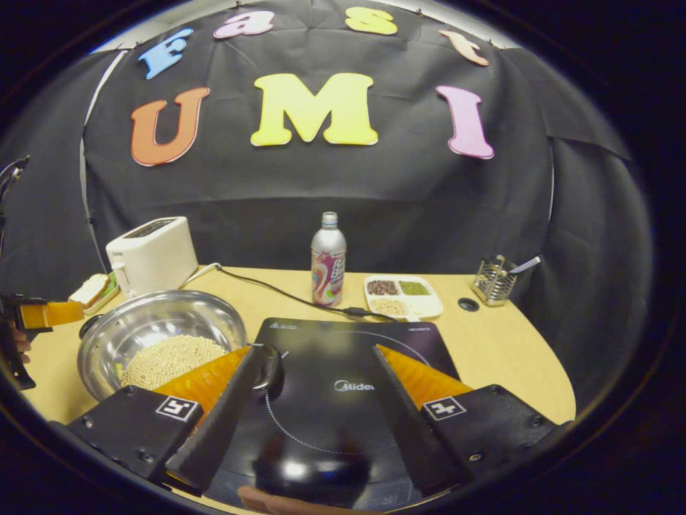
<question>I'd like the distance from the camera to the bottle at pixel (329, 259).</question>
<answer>~16.0 inches.</answer>
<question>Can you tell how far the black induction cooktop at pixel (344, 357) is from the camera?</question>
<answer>~10.7 inches.</answer>
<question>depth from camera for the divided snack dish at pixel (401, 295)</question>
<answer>~18.9 inches.</answer>
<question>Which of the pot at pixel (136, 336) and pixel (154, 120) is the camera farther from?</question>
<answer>Pixel (154, 120).</answer>
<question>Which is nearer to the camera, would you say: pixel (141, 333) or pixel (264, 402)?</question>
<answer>Pixel (264, 402).</answer>
